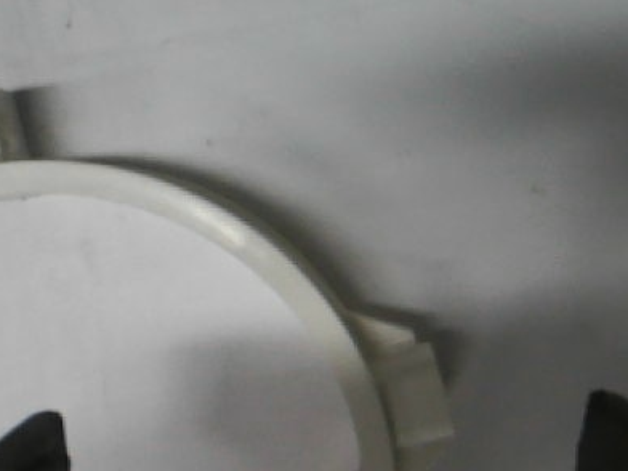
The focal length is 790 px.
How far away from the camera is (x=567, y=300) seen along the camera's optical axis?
159 mm

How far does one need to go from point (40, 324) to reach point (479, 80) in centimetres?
10.2

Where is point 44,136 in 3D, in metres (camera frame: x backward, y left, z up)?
(-0.160, 0.054, 0.020)

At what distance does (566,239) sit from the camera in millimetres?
158

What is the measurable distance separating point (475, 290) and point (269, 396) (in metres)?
0.047

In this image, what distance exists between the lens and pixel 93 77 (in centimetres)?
15.9

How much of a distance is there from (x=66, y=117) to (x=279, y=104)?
0.141 ft

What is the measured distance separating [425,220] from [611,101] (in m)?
0.043

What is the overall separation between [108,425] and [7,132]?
62 millimetres

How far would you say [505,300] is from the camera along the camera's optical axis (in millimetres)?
159

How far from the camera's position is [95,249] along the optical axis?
161 millimetres

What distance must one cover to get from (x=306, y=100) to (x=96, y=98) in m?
0.042

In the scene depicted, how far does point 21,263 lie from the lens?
162 millimetres

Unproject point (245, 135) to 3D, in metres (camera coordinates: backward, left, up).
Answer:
(-0.159, 0.014, 0.020)

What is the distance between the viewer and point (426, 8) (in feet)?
0.515

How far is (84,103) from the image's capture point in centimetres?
16.0

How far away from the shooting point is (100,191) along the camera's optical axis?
5.49 inches

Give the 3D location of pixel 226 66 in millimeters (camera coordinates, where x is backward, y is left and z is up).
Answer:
(-158, 17, 34)
